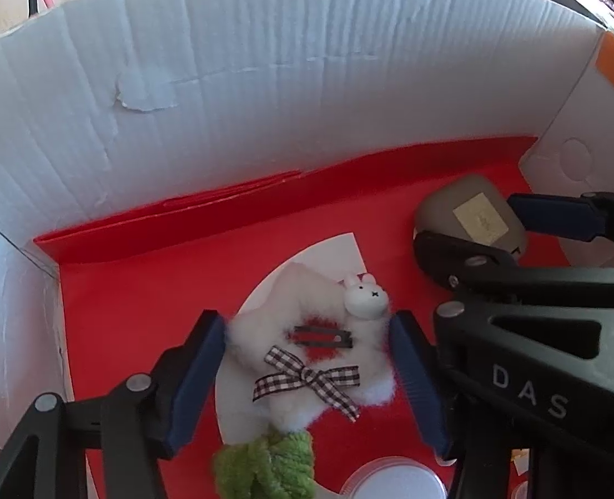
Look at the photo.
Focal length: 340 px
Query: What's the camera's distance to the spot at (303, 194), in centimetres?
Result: 14.1 cm.
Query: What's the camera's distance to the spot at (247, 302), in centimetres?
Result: 13.4 cm.
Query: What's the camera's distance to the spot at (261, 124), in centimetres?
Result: 10.7 cm.
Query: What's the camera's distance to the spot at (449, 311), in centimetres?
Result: 8.3 cm.
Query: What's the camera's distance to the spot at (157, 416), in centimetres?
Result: 7.0 cm.
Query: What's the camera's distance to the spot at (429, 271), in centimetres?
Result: 13.4 cm.
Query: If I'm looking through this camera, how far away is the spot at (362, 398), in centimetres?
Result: 10.6 cm.
